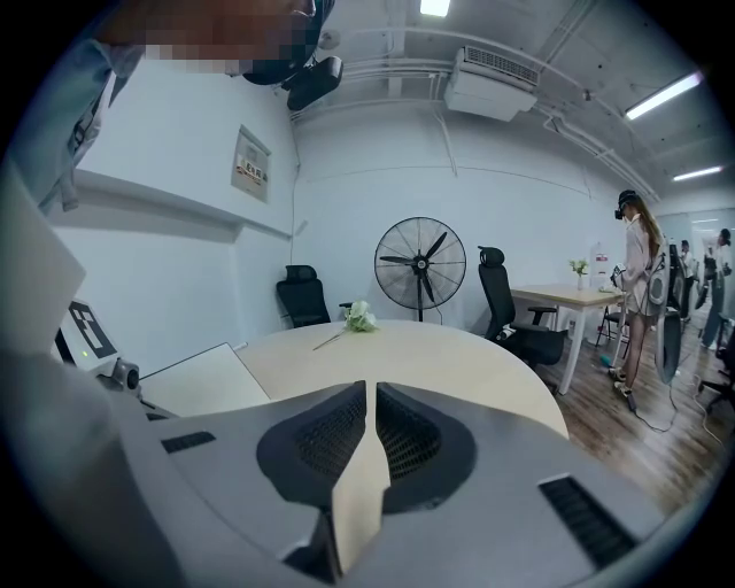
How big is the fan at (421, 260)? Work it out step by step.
Actual size ≈ 81.1 cm
Opposite edges: (393, 300), (447, 226)
Size in the image = sqrt((447 - 393)^2 + (300 - 226)^2) = 92 px
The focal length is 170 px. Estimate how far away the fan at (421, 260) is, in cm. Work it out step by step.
Distance from the camera = focal length * actual size / size in the image = 170 * 81.1 / 92 = 149.9 cm
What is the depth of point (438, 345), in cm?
53.7
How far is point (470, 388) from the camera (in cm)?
30.3
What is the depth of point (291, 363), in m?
0.474
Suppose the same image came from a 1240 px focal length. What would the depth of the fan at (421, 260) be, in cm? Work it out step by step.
Distance from the camera = focal length * actual size / size in the image = 1240 * 81.1 / 92 = 1093.1 cm
